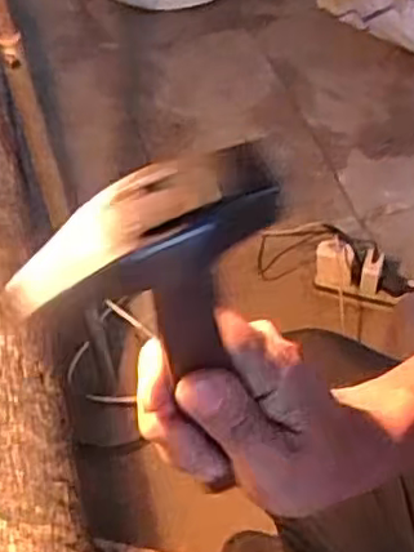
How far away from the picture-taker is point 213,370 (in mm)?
303

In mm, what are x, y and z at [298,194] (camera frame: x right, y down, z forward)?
(152, -134, 1302)

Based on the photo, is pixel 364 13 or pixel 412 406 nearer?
pixel 412 406

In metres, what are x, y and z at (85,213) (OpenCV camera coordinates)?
(-0.036, -0.018, 0.239)

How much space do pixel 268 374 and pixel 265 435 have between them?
26mm

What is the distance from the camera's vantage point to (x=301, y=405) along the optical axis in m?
0.333

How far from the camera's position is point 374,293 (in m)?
1.109

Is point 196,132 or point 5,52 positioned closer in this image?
point 5,52

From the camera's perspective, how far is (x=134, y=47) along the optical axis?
1501 millimetres

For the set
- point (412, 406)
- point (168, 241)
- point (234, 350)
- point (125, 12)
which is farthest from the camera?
point (125, 12)

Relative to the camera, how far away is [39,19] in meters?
1.689

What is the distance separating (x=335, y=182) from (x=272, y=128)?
0.556 feet

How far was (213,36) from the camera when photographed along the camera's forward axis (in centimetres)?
153.6

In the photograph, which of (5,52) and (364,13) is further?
(364,13)

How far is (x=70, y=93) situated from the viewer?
1439mm

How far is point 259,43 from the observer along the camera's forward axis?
1518 mm

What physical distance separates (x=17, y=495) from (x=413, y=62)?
47.67 inches

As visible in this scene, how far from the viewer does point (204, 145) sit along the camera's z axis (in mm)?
1420

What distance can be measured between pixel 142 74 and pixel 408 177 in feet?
1.701

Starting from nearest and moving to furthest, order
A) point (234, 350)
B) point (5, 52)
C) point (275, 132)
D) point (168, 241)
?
point (168, 241) < point (234, 350) < point (5, 52) < point (275, 132)

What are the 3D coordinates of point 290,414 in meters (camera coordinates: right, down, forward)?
(0.036, 0.059, 0.330)

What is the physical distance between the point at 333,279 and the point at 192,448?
0.795m

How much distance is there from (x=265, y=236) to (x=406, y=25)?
54.6cm
